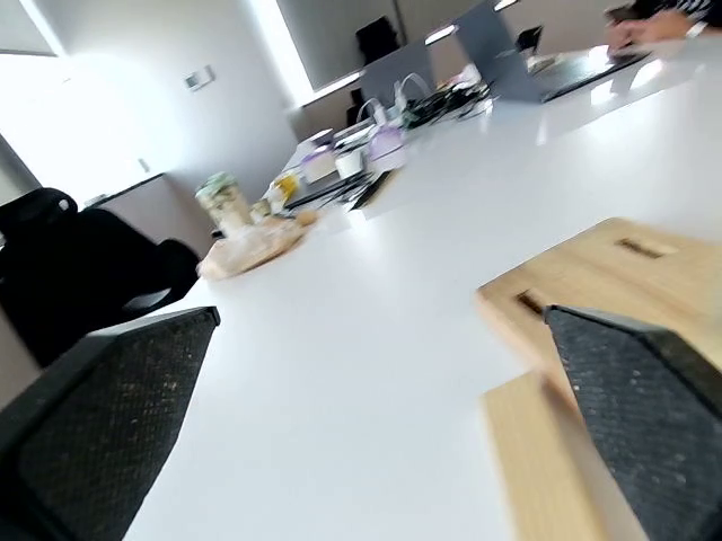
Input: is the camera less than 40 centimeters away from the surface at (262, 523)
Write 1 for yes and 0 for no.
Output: 1
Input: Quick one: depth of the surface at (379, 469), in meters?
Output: 0.213 meters
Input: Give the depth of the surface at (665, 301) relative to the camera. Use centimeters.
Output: 19.3 centimeters
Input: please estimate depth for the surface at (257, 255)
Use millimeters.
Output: 629 millimeters
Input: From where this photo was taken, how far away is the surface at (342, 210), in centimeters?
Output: 73.7 centimeters
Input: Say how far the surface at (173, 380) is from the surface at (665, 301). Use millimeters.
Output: 241 millimeters
